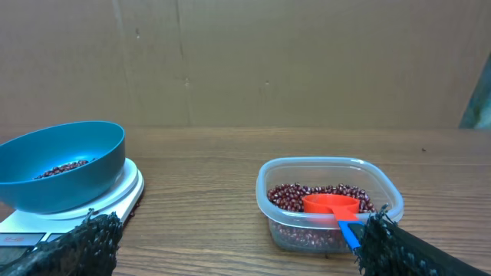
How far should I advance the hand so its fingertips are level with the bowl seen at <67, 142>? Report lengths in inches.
The bowl seen at <67, 142> is 11.3 inches ahead.
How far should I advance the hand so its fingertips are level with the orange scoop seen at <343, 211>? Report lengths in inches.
The orange scoop seen at <343, 211> is 5.0 inches ahead.
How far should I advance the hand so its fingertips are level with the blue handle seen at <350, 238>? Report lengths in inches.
The blue handle seen at <350, 238> is 2.9 inches ahead.
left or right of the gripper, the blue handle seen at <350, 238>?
I'm going with right.
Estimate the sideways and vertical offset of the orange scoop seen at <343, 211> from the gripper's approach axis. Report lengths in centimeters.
In the gripper's own frame, pointing the fingers straight at the orange scoop seen at <343, 211> calls for a shift of 10.0 centimeters right and 10.2 centimeters down.
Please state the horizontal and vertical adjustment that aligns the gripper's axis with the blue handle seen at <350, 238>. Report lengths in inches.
The in-plane displacement from the gripper axis to the blue handle seen at <350, 238> amounts to 3.3 inches right and 3.3 inches down.
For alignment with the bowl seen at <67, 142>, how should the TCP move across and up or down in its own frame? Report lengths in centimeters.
Aligning the claw with the bowl seen at <67, 142> in the gripper's frame takes 28.9 centimeters left and 10.5 centimeters down.
